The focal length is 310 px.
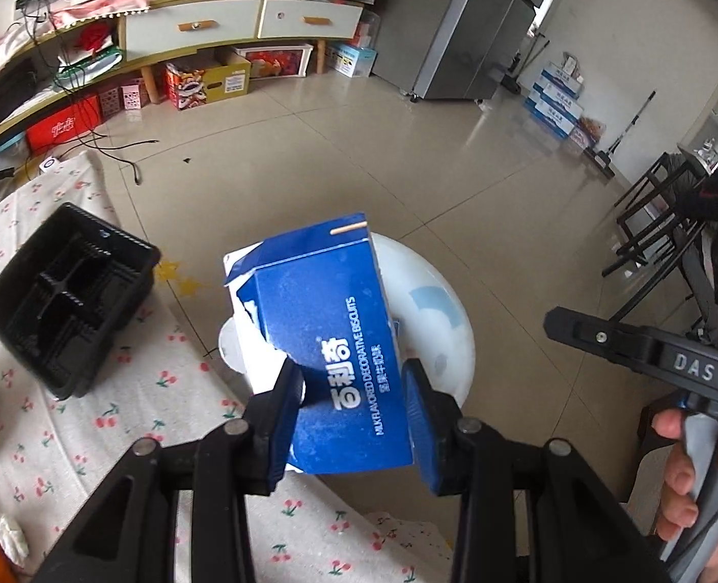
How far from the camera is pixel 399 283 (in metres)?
0.304

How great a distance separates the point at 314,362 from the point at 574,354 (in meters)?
0.888

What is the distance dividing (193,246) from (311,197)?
0.302 m

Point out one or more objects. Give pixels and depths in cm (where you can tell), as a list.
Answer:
- blue biscuit box [324,326]: 11.4 cm
- crumpled tissue [8,534]
- cherry-print cloth [161,427]: 14.1 cm
- white bin [436,315]: 28.5 cm
- black plastic tray [69,300]

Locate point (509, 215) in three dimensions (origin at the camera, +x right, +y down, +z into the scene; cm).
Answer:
(51.6, -25.7, 96.0)

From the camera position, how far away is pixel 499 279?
0.768 meters

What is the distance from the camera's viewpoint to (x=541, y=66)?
7.013 feet

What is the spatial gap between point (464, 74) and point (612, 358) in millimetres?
1646

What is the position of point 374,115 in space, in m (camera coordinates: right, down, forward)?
(0.063, -0.669, 1.062)

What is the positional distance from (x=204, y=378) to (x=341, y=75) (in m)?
1.531

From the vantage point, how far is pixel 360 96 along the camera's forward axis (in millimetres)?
1140

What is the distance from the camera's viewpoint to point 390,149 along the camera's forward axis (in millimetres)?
946

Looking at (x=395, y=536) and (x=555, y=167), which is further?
(x=555, y=167)

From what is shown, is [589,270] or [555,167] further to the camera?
[555,167]

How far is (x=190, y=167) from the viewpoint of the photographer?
0.671m

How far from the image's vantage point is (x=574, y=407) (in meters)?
0.630

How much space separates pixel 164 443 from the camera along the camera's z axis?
0.450 ft

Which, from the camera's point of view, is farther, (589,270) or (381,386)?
(589,270)
